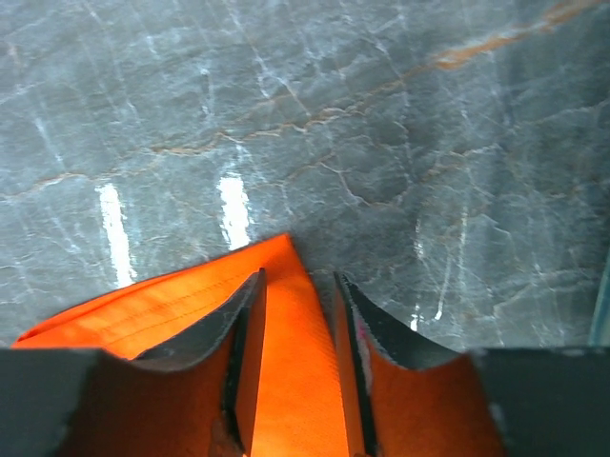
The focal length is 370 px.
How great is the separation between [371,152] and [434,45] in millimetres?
40

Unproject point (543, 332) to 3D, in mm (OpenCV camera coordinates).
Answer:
(94, 40, 144)

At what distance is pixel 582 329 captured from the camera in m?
0.14

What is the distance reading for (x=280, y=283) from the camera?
0.15m

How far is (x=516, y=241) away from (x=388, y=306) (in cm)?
5.4

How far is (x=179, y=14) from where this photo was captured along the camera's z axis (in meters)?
0.14

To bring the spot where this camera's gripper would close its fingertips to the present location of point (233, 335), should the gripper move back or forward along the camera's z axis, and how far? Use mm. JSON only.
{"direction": "back", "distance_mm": 61}

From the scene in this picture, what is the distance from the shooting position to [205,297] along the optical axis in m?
0.16

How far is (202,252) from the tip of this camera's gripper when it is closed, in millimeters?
44

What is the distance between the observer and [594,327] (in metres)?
0.14

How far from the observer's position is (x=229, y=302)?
11.1 cm

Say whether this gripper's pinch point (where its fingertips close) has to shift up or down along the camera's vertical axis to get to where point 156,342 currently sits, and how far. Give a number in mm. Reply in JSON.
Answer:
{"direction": "down", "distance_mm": 32}

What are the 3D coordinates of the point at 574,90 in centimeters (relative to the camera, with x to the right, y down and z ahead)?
(8.8, -4.5, 11.9)

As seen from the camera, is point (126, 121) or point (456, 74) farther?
point (126, 121)

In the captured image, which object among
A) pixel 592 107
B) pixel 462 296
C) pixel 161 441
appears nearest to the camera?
pixel 161 441

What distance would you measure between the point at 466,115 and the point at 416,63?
25mm

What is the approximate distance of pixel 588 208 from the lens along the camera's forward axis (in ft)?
0.42

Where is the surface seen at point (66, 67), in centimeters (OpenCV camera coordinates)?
(-9.5, -6.5, 14.8)

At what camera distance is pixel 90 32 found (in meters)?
0.14

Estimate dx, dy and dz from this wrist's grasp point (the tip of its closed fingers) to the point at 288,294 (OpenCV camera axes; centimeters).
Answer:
(-0.4, 0.6, 0.6)

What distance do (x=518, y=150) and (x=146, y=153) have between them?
0.462ft

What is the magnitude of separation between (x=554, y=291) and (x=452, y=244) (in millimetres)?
42

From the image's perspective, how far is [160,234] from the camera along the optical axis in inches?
6.37

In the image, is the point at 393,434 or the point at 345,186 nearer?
the point at 393,434

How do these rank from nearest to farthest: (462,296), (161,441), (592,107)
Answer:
1. (161,441)
2. (592,107)
3. (462,296)

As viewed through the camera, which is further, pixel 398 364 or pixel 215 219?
pixel 215 219

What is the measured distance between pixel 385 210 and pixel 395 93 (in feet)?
0.14
